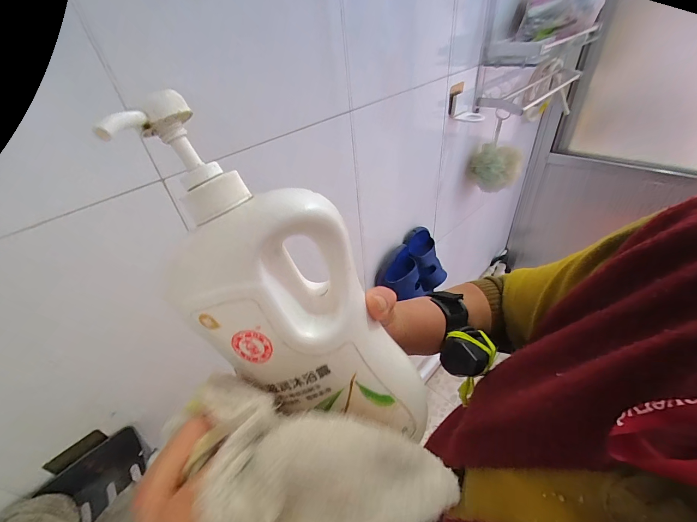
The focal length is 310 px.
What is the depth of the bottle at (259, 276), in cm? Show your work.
Opposite edges: (95, 127), (422, 436)
Actual span: about 26.8 cm
Apparent span = sqrt((422 - 95)^2 + (436 - 127)^2) = 450 px
Distance = focal length * actual span / apparent span = 310 * 26.8 / 450 = 18.5 cm
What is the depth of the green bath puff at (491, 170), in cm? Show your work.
Opposite edges: (466, 168), (521, 168)
Actual span: about 15.9 cm
Apparent span = 521 - 466 = 55 px
Distance = focal length * actual span / apparent span = 310 * 15.9 / 55 = 89.6 cm
